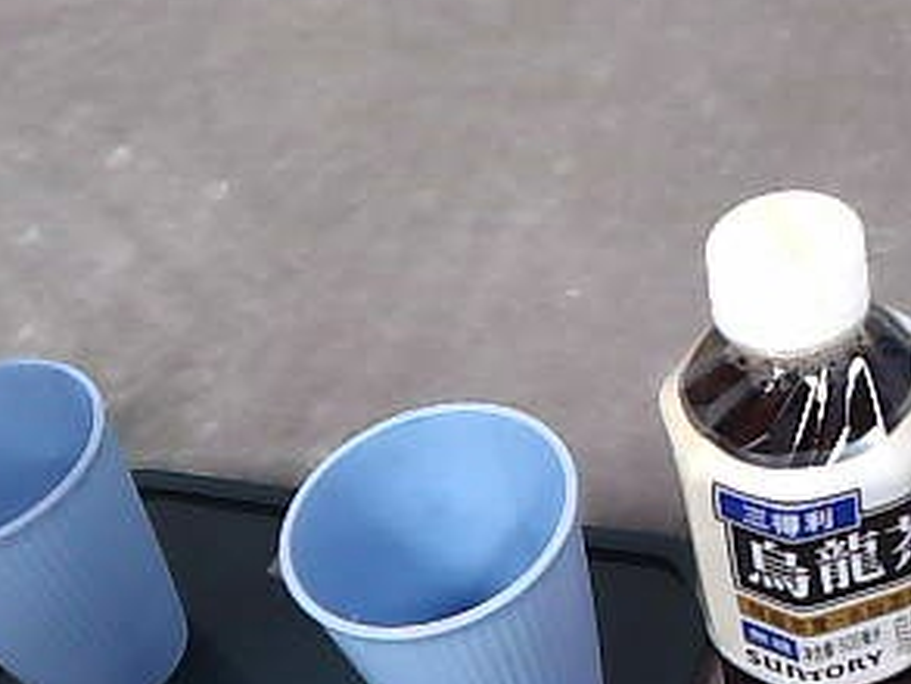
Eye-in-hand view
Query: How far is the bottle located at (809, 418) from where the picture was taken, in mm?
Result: about 278 millimetres
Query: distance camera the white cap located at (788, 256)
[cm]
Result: about 26.8 centimetres
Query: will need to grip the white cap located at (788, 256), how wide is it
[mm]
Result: about 30 millimetres
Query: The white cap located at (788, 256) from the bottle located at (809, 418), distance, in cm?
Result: about 3.3 centimetres
